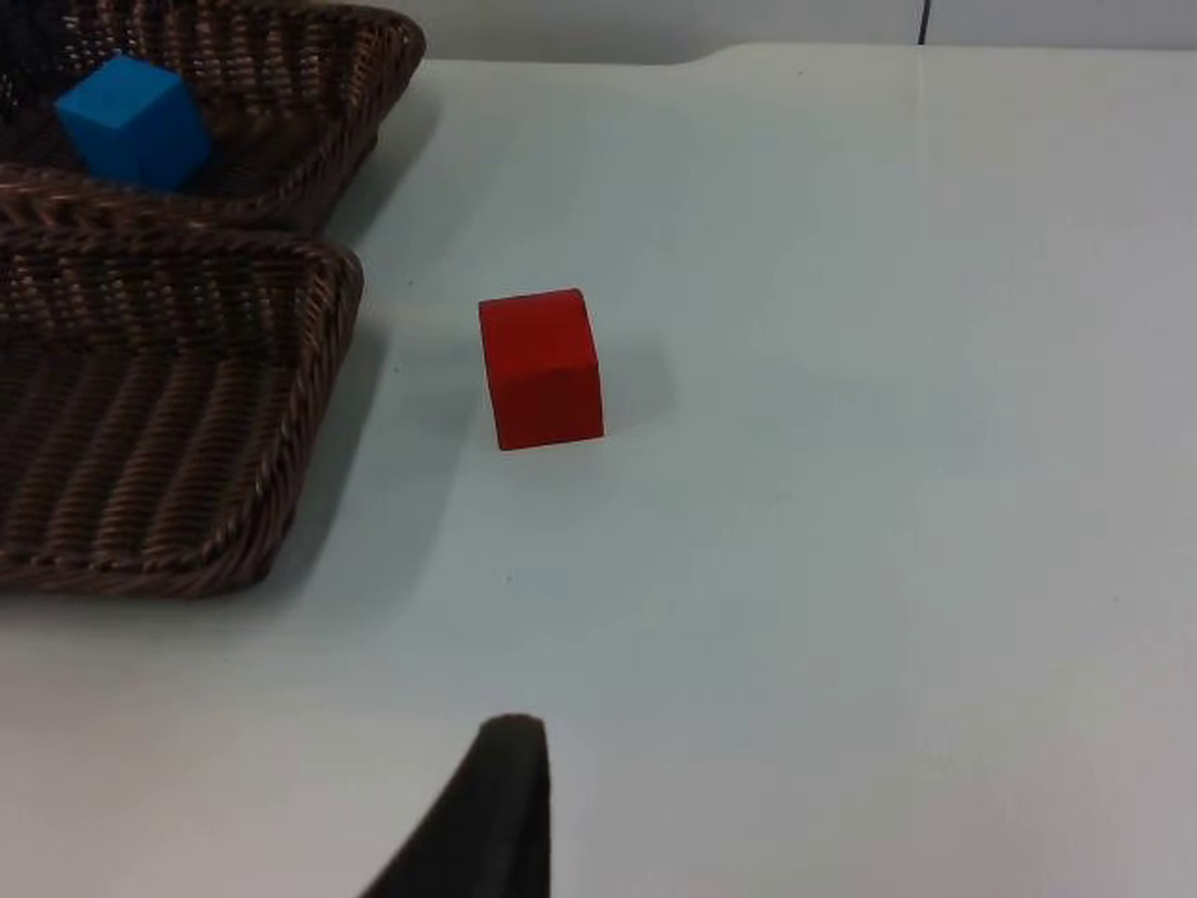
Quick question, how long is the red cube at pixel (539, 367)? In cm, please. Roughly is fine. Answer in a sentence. It's about 7 cm long.
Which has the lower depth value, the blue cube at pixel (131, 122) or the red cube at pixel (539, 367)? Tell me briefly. The red cube.
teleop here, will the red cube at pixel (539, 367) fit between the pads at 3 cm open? No.
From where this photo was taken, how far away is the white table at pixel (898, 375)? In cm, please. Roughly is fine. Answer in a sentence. It's roughly 53 cm from the lens.
